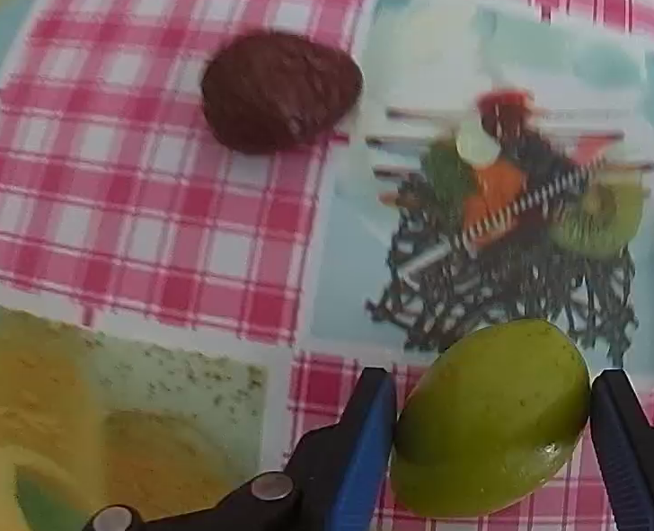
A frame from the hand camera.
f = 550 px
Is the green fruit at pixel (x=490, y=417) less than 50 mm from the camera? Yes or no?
no
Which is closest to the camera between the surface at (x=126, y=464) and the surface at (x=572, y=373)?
the surface at (x=572, y=373)
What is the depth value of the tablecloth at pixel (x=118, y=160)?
~162 mm
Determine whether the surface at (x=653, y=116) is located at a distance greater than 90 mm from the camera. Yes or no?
yes
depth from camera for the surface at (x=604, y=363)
~145 mm
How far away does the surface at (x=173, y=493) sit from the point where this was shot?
~142 mm
